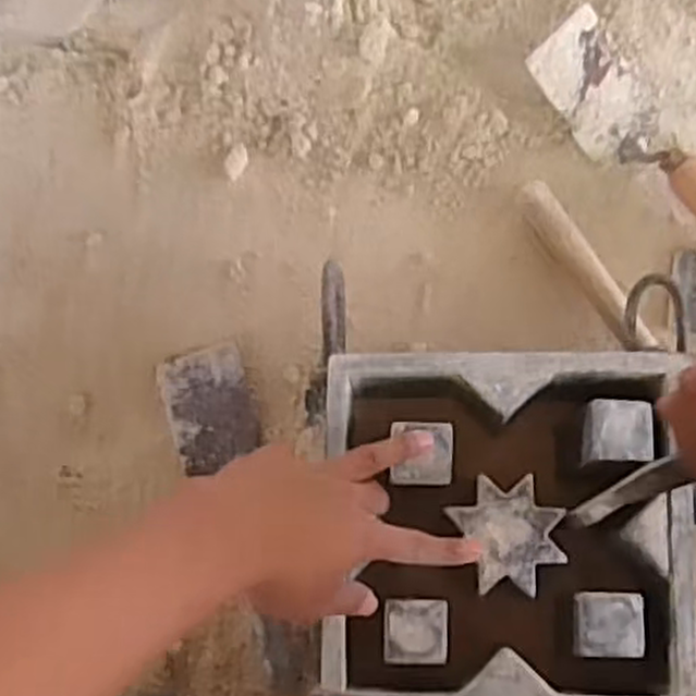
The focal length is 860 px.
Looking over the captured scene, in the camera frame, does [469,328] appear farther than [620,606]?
Yes

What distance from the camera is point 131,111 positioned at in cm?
77.3

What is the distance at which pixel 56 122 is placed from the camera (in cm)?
77.8

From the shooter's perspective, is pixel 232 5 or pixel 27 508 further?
pixel 232 5

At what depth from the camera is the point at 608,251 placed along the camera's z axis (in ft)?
2.312

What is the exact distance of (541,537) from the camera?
1.706 feet

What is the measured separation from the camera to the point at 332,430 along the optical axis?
54.9cm

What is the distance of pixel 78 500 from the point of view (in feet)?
2.262

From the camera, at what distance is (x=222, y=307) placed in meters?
0.716

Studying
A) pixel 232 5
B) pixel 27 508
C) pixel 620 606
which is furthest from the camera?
pixel 232 5

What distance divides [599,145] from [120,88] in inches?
15.85

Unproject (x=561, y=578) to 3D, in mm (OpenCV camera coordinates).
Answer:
(152, 165, 592)

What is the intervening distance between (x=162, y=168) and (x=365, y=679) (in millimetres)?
456

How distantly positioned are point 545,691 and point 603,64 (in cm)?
49.0

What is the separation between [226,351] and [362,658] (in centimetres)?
27.8

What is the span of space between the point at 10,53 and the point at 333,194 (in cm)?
30.8

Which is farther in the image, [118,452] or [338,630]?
[118,452]

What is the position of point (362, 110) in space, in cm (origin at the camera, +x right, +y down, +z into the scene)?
(1.2, -18.9, 74.3)

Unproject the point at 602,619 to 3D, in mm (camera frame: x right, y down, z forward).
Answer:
(156, 166, 503)

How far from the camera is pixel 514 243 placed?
71.3 cm

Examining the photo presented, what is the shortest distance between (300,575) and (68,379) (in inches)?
14.67

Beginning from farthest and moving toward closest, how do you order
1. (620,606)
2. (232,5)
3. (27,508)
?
(232,5) → (27,508) → (620,606)

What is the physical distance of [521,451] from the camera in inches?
23.92
